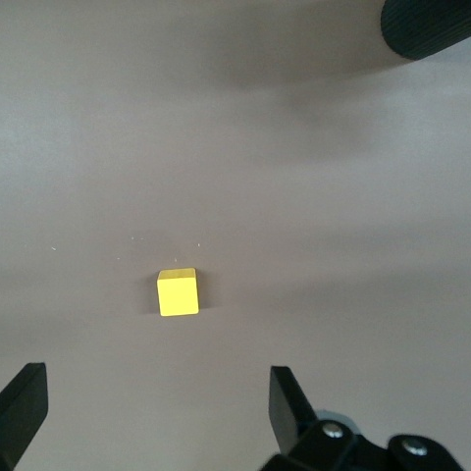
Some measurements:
Prompt: How far in front of the tool tip does the yellow block seen at column 177, row 285 sit along the approach axis, ignoring sideways offset? Report lengths in mm. A rough figure will do.
Response: 314 millimeters

Prompt: The black cylinder seen at column 418, row 28, left or right of the fingertips, and how much? Report lengths in mm. A rough figure will do.
Response: Right 255 millimeters

Prompt: Given the gripper's current pointing direction, how far ahead of the fingertips is the black cylinder seen at column 418, row 28? Report lengths in mm. A rough figure will do.
Response: 257 millimeters

